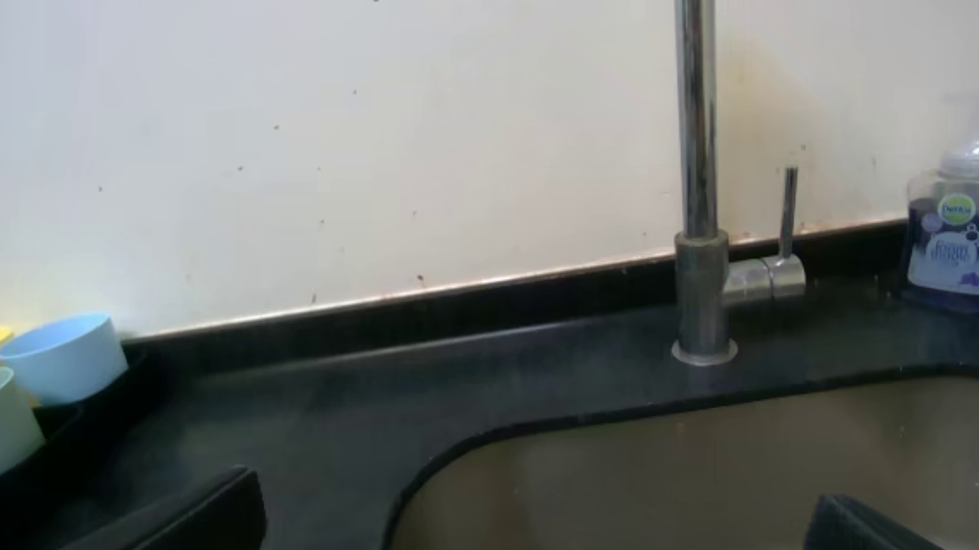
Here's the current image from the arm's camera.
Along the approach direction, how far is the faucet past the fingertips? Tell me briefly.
I'd say 11.3 in.
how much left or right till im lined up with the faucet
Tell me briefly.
4.8 in to the right to line up with the faucet.
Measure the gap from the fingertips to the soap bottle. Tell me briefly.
That's about 17.5 in.
